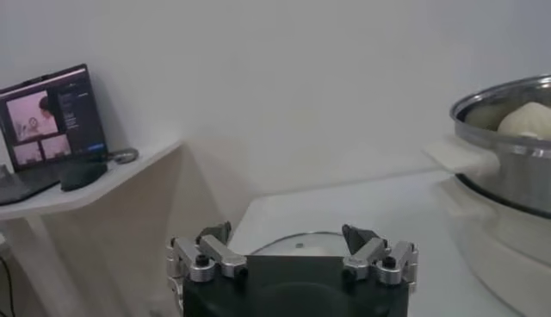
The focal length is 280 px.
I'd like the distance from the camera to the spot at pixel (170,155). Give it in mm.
Approx. 812 mm.

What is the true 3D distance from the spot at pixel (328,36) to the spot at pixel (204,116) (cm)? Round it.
Approx. 37 cm.

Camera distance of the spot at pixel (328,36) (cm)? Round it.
Approx. 63 cm.

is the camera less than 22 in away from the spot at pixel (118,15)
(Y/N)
N.

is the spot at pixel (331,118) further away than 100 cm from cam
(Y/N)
N.

